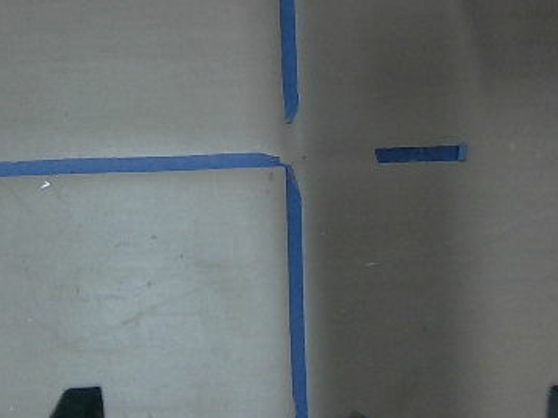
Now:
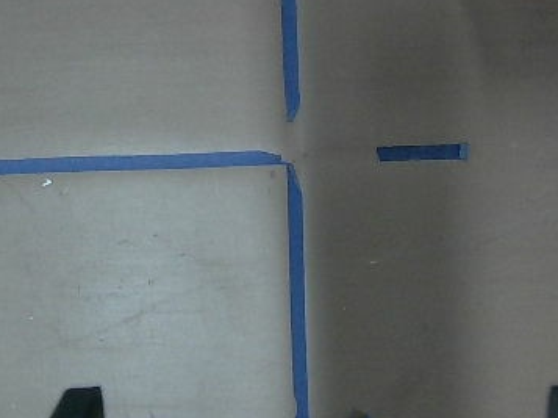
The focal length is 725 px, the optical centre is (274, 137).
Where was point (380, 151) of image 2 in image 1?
[379, 152]
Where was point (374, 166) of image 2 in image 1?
[372, 168]
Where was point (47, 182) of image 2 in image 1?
[46, 184]
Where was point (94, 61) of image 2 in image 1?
[93, 63]
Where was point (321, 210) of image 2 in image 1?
[320, 212]
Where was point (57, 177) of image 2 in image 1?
[55, 179]
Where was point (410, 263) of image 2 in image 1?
[409, 265]
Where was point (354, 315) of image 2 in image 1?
[353, 317]
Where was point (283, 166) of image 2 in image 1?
[282, 168]
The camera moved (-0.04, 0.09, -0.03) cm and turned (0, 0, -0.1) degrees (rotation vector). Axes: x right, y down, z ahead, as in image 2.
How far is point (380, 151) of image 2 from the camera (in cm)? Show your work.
In image 1: (379, 152)
Lens distortion: small
Without the rotation = (379, 152) rotated by (0, 0, 0.1) degrees = (379, 152)
Parallax in x = 379 − 380 = -1 px, too small to triangulate
Estimated depth ≈ 49.0 cm
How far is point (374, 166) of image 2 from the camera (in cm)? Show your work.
In image 1: (372, 168)
Lens distortion: small
Without the rotation = (372, 168) rotated by (0, 0, 0.1) degrees = (372, 168)
Parallax in x = 372 − 374 = -2 px, too small to triangulate
Estimated depth ≈ 49.1 cm
